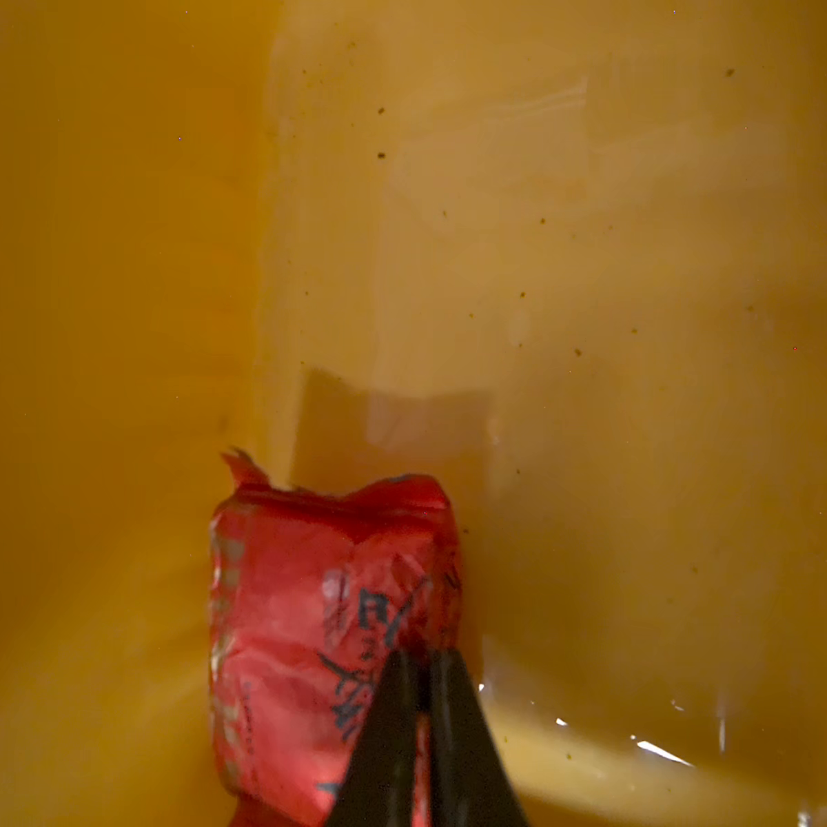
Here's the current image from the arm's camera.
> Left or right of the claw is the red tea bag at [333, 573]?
left
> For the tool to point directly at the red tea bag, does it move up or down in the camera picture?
up
